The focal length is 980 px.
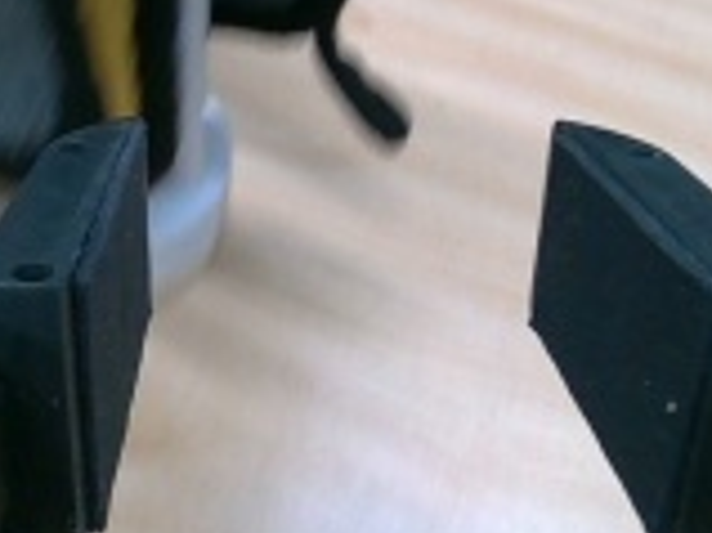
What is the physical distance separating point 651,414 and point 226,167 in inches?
6.09

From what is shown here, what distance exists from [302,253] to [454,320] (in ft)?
0.135

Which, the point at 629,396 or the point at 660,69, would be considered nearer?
the point at 629,396

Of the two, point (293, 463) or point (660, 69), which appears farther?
point (660, 69)

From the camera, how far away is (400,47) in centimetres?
30.9

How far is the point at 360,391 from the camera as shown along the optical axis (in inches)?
8.83

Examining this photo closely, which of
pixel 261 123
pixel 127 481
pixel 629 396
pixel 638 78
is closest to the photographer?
pixel 629 396

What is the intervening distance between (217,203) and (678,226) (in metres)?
0.149

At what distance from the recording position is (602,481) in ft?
0.720

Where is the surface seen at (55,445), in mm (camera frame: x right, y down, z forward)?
(-24, 14, 76)

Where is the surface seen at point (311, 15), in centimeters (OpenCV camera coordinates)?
(-0.9, -5.1, 19.4)

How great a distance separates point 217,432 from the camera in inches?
8.34

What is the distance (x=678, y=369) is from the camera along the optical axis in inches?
3.27

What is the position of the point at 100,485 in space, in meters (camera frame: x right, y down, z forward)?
(-0.021, 0.018, 0.081)

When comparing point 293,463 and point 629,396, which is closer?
point 629,396

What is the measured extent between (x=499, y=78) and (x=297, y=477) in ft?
0.501

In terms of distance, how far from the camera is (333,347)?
231 mm

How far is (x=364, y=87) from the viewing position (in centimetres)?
25.0

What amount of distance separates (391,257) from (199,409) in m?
0.066

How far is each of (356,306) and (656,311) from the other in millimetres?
156

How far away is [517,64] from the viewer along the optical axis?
31.2 cm

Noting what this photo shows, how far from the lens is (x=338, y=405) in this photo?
0.725 feet

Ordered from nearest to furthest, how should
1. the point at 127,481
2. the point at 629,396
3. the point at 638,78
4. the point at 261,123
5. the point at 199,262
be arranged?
the point at 629,396
the point at 127,481
the point at 199,262
the point at 261,123
the point at 638,78
